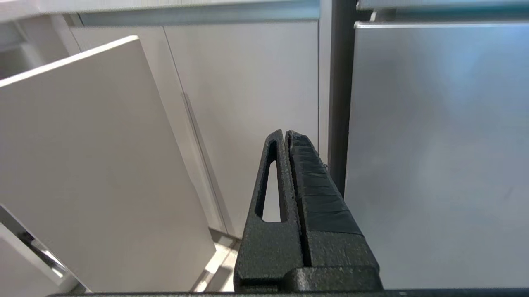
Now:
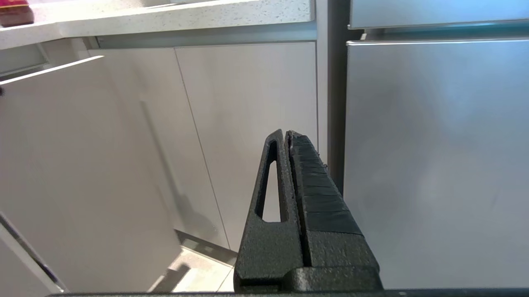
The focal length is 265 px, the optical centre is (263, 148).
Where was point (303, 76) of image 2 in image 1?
[304, 59]
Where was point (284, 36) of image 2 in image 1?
[284, 14]
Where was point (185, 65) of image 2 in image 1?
[177, 46]
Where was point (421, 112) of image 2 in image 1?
[432, 101]
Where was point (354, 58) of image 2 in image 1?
[362, 41]
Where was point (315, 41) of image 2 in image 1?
[317, 20]
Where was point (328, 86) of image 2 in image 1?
[330, 69]
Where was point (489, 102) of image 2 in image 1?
[508, 91]
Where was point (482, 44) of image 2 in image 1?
[507, 27]
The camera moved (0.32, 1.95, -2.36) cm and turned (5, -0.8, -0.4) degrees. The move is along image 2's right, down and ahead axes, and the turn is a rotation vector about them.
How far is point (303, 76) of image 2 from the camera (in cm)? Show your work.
Same point in image 1: (304, 59)
Lens distortion: small
Without the rotation = (304, 59) rotated by (-5, 0.8, 0.4) degrees = (307, 84)
Parallax in y = 84 - 76 = 8 px, too small to triangulate
Estimated depth ~ 47.7 cm
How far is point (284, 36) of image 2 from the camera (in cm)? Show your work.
Same point in image 1: (284, 14)
Lens distortion: small
Without the rotation = (284, 14) rotated by (-5, 0.8, 0.4) degrees = (288, 42)
Parallax in y = 42 - 36 = 6 px, too small to triangulate
Estimated depth ~ 45.5 cm
